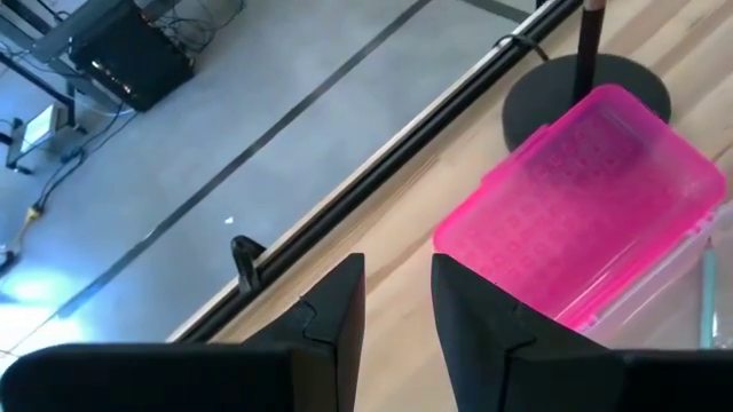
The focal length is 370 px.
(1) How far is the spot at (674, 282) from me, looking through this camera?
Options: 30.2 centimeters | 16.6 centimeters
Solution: 30.2 centimeters
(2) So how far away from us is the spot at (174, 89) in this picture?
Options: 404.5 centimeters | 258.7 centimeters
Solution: 258.7 centimeters
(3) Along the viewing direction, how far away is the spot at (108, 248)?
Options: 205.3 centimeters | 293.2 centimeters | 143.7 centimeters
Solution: 205.3 centimeters
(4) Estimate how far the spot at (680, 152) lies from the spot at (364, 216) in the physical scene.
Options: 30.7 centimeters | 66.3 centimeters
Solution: 30.7 centimeters
